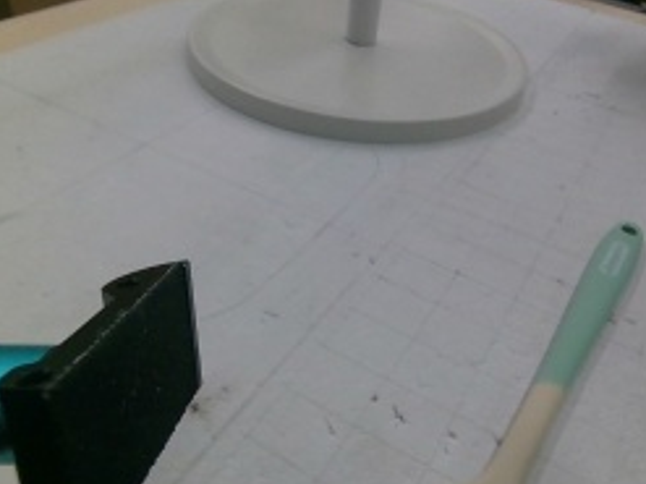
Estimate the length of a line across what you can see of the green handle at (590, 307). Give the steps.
Actual size ~ 1.5 cm
Edge pixels: (571, 297), (608, 316)
Size in the image = sqrt((608 - 571)**2 + (316 - 297)**2) = 42 px
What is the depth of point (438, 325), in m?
0.20
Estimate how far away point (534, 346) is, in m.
0.20
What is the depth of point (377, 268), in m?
0.22
